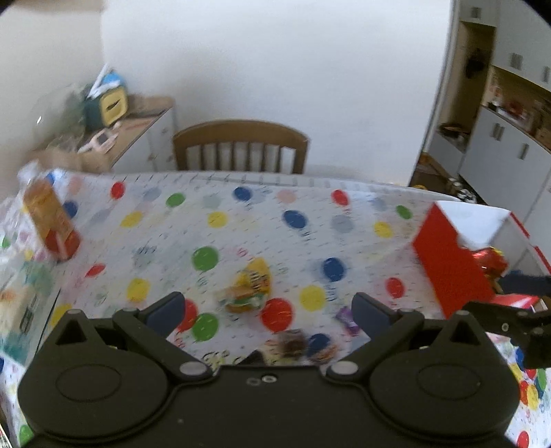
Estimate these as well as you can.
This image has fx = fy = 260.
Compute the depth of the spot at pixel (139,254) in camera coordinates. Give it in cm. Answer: 38.8
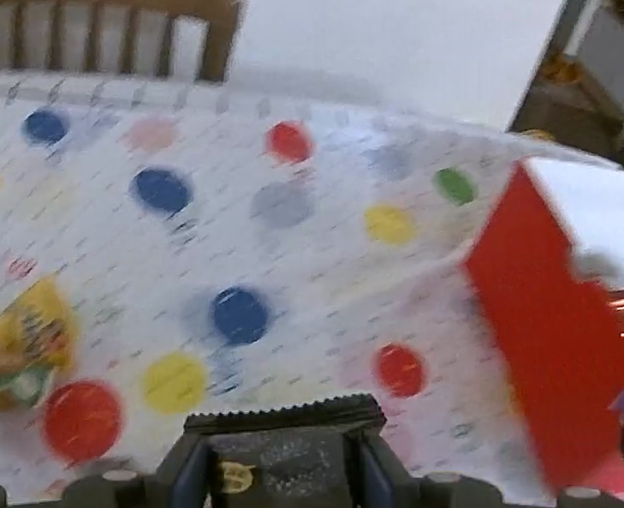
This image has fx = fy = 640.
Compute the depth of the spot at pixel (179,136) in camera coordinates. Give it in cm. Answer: 52.0
